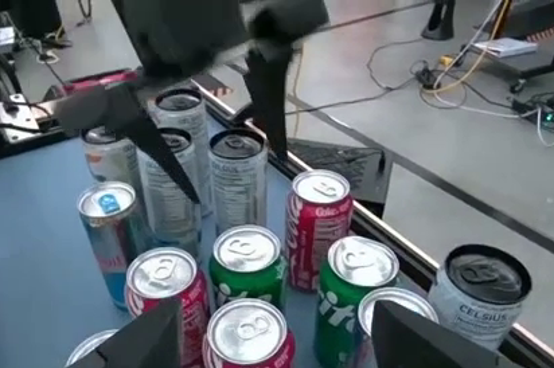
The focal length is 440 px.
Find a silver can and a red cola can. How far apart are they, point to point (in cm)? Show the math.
Silver can: at (482, 286), depth ≈ 27.7 cm
Red cola can: at (320, 200), depth ≈ 40.2 cm
Gap across the image ≈ 10.7 cm
Depth gap = 40.2 - 27.7 = 12.5 cm
Total distance = √(gap across the image² + depth gap²) = √(10.7² + 12.5²) = 16.5 cm
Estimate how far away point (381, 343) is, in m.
0.107
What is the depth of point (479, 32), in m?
3.070
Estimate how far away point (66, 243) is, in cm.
55.1
